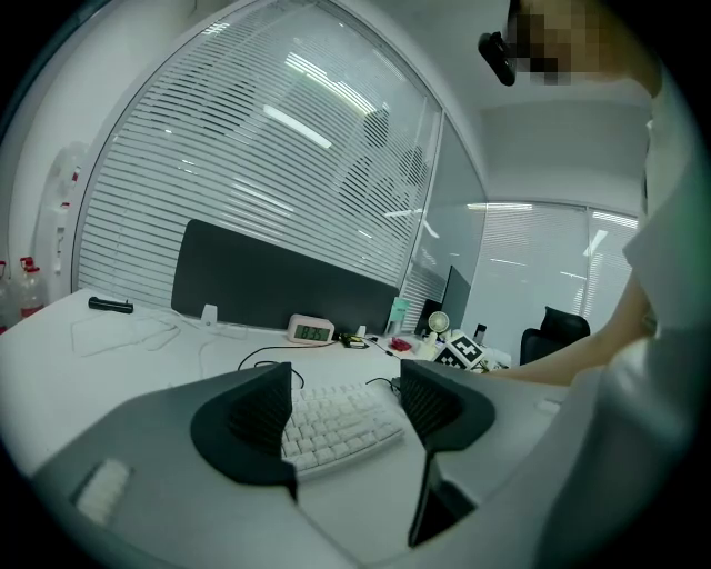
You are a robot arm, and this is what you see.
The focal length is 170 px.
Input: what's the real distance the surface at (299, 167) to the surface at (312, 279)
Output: roughly 36.9 centimetres
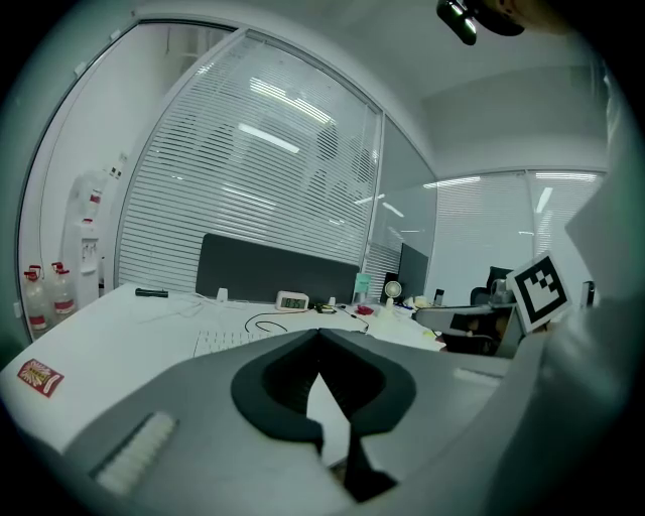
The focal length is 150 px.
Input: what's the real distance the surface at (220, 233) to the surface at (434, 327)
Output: roughly 69.6 centimetres
